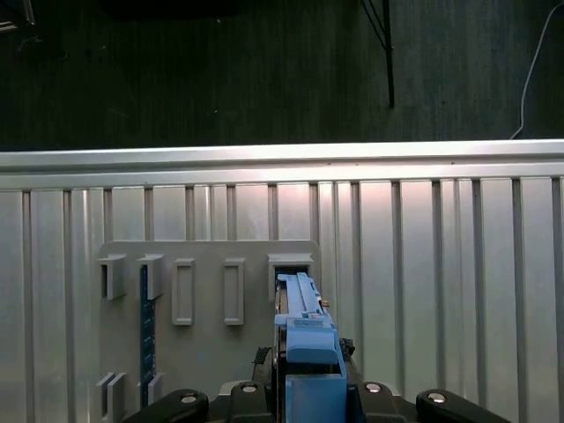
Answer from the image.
Q: distance between the surface at 442,232 and the surface at 65,393 (mm)?
395
Could you estimate how far the surface at 47,117 is from the camera (mm)?
1155
Distance of the surface at 442,232 from the lens (mm)?
337
Could you estimate how far the surface at 526,123 is from the camera (mm)?
1174
